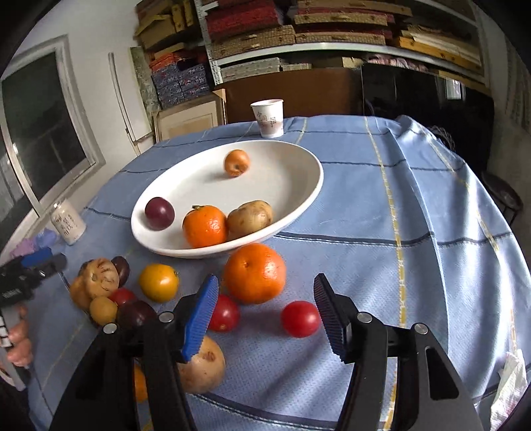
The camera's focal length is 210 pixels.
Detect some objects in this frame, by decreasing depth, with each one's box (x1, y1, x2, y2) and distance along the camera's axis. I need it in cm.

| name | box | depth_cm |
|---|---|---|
| wooden picture frame | [154, 91, 226, 142] | 118.2 |
| white paper cup | [251, 99, 284, 138] | 39.8 |
| small orange fruit | [224, 149, 251, 177] | 29.4 |
| white oval plate | [131, 140, 323, 258] | 28.0 |
| dark purple plum | [145, 197, 175, 230] | 22.0 |
| brown potato | [227, 200, 273, 238] | 17.6 |
| small orange fruit | [183, 205, 228, 248] | 17.6 |
| yellow tomato | [138, 264, 179, 303] | 15.4 |
| red cherry tomato | [109, 287, 137, 307] | 14.9 |
| small orange fruit | [223, 243, 286, 304] | 13.9 |
| red cherry tomato | [208, 294, 240, 332] | 13.2 |
| red cherry tomato | [281, 300, 321, 338] | 12.3 |
| brown potato | [177, 336, 225, 394] | 9.6 |

